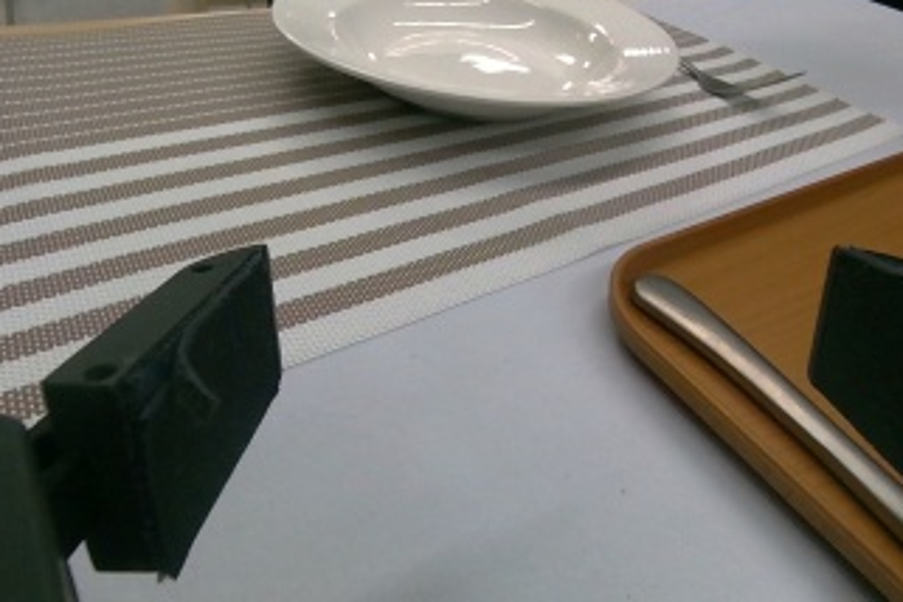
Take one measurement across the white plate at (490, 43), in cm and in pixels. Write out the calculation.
Actual size ~ 20.0 cm
Edge pixels: (273, 12), (674, 69)
Apparent size = sqrt((674 - 273)**2 + (69 - 12)**2) = 405 px
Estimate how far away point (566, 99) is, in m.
0.26
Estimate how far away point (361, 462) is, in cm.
15.5
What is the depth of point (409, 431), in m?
0.16
